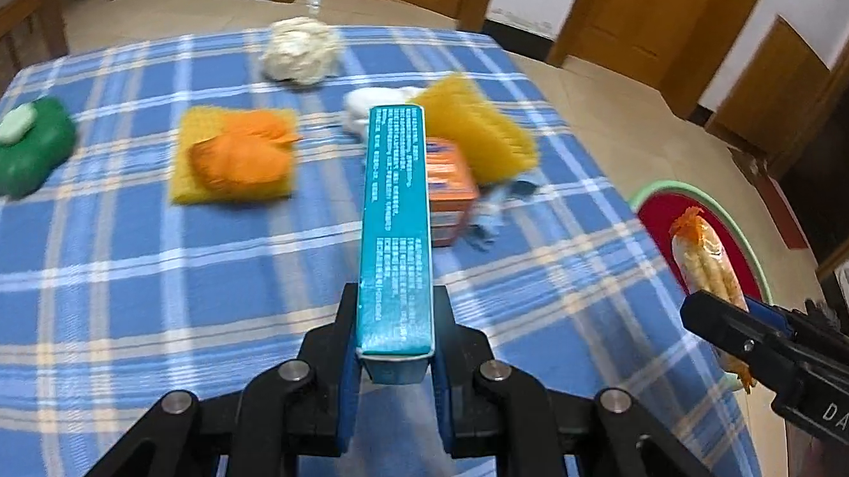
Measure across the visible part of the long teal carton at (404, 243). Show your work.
True size ≈ 1.9 cm
Opposite edges: (361, 243), (431, 243)
Size in pixels = 431 - 361 = 70 px
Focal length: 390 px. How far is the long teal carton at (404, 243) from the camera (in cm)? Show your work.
Distance = focal length × true size / size in pixels = 390 × 1.9 / 70 = 10.6 cm
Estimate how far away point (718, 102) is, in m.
1.705
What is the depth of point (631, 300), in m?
0.229
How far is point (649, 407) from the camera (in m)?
0.177
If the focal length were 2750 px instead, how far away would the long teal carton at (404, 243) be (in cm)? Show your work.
Distance = focal length × true size / size in pixels = 2750 × 1.9 / 70 = 74.6 cm
